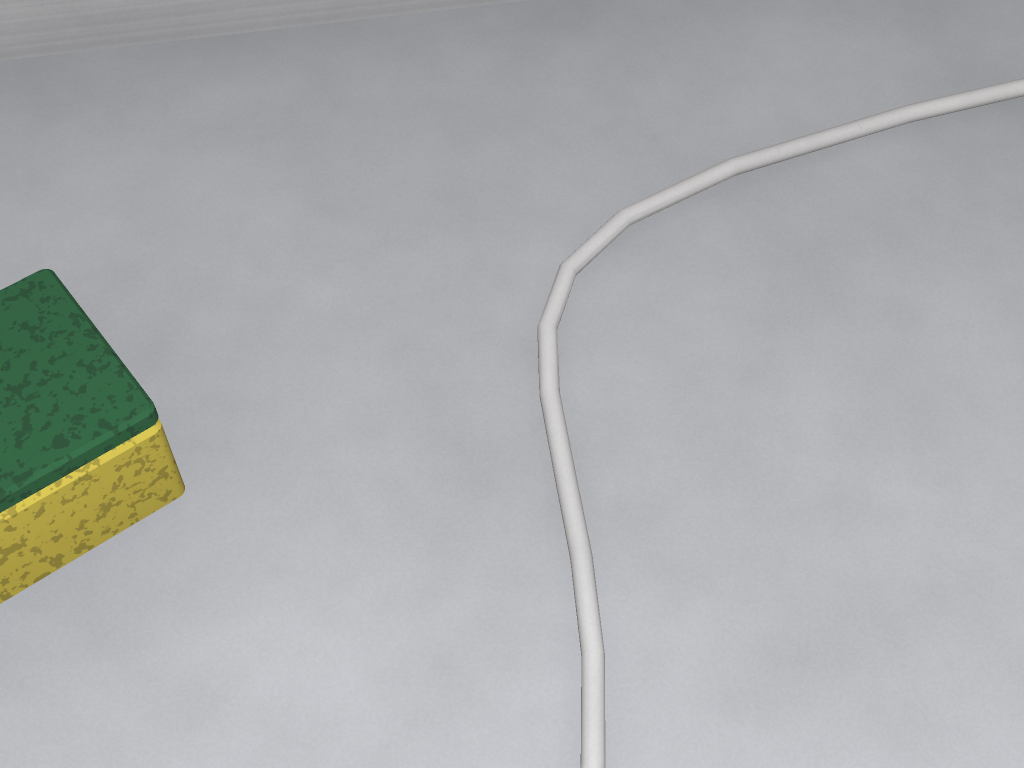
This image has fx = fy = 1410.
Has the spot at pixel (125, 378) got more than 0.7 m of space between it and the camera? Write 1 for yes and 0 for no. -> 0
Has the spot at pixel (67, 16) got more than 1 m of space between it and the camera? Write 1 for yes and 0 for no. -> 0
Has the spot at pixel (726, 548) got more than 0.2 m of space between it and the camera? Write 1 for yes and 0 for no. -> 1
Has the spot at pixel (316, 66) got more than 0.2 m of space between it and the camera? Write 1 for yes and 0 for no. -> 1
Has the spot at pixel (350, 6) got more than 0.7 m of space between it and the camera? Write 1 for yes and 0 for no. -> 0
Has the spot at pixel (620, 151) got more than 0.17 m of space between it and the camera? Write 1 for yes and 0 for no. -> 1
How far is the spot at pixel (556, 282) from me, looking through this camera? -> 0.380 m
